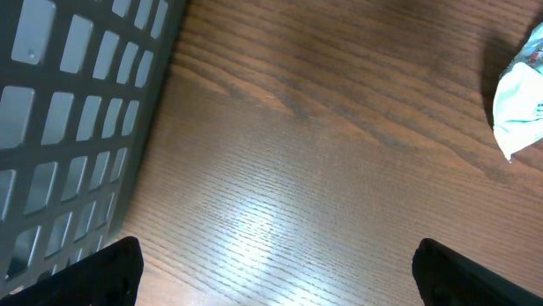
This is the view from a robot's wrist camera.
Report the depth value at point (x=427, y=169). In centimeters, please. 23.4cm
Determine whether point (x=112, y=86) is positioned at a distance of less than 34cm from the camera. Yes
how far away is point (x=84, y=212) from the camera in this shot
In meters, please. 0.190m
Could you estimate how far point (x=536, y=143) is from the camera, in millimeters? 221mm
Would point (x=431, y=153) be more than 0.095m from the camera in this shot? Yes
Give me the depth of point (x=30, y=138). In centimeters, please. 12.6cm
